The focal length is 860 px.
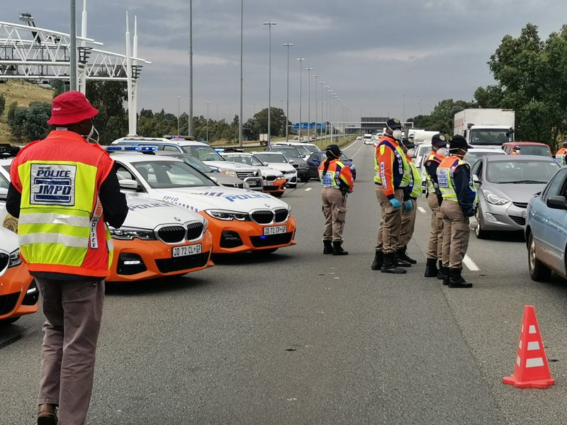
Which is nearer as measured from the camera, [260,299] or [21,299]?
[21,299]

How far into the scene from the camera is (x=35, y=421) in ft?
16.3

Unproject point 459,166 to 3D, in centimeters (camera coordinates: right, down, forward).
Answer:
(200, -52, 978)

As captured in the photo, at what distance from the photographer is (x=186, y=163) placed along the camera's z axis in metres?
13.2

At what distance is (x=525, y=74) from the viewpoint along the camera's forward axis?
51.5 m

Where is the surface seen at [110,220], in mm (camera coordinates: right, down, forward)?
(-889, 42, 4414)

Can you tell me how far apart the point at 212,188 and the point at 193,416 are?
757 cm

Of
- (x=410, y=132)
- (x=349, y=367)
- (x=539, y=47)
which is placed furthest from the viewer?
(x=410, y=132)

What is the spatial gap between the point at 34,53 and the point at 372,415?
204ft

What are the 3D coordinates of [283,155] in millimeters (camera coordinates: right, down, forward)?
(15, -2414, 36406)

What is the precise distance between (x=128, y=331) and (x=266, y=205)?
15.5ft

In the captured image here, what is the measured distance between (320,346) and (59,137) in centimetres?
325

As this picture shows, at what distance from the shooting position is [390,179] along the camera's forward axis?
35.0 feet

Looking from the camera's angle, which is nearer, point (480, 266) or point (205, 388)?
point (205, 388)

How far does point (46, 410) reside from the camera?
4500mm

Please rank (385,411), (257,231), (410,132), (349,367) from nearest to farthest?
(385,411), (349,367), (257,231), (410,132)

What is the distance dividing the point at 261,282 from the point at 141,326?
2730 mm

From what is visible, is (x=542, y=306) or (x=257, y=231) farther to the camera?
(x=257, y=231)

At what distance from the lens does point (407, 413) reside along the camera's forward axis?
512 cm

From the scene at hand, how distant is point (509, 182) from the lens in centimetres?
1576

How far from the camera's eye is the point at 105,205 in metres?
4.37

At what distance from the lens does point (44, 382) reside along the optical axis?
454 cm

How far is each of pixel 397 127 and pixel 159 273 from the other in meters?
3.47
